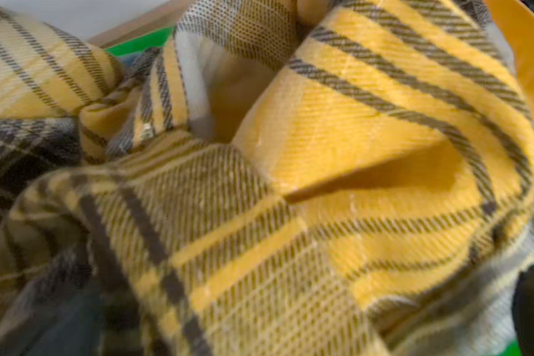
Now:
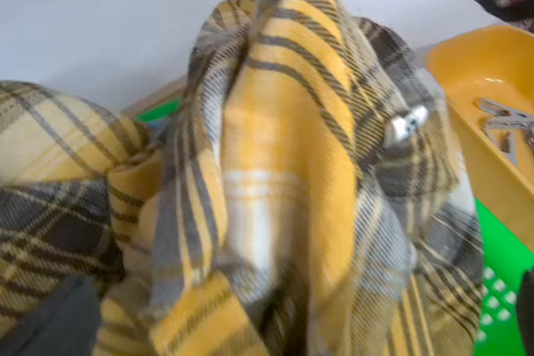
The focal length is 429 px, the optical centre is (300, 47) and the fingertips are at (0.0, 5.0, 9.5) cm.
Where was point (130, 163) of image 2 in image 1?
[105, 102]
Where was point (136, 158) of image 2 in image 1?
[112, 97]
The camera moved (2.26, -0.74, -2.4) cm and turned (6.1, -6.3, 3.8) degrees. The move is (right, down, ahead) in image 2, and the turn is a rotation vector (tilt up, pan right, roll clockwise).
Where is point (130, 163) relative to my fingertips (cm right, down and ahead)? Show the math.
In image 1: (105, 102)
Lens distortion: small
With the camera's turn undone = (105, 102) rotated by (-6.1, 6.3, -3.8) degrees = (161, 157)
Shift in x = 161 - 130 = 31 px
Pixels from centre = 161 - 300 = -139 px
Depth = (focal length · move right - pixels from centre · move ahead) / shift = (429 · 2.26 - (-139) · (-2.4)) / 31 = (969.54 - 333.6) / 31 = 635.94 / 31 = 20.5 cm
Right of the camera ≈ -8.1 cm
Down from the camera ≈ 5.2 cm
Offset = (right, down, depth) - fingertips = (-8.1, 5.2, 20.5) - (0.0, 5.0, 9.5) = (-8.1, 0.2, 11.0) cm
Would the fingertips close on that exact spot? no
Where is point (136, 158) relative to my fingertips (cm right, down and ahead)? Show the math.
In image 1: (112, 97)
Lens distortion: small
With the camera's turn undone = (112, 97) rotated by (-6.1, 6.3, -3.8) degrees = (168, 152)
Shift in x = 168 - 136 = 32 px
Pixels from centre = 168 - 300 = -132 px
Depth = (focal length · move right - pixels from centre · move ahead) / shift = (429 · 2.26 - (-132) · (-2.4)) / 32 = (969.54 - 316.8) / 32 = 652.74 / 32 = 20.4 cm
Right of the camera ≈ -7.8 cm
Down from the camera ≈ 5.0 cm
Offset = (right, down, depth) - fingertips = (-7.8, 5.0, 20.4) - (0.0, 5.0, 9.5) = (-7.8, 0.0, 10.9) cm
Would the fingertips close on that exact spot? no
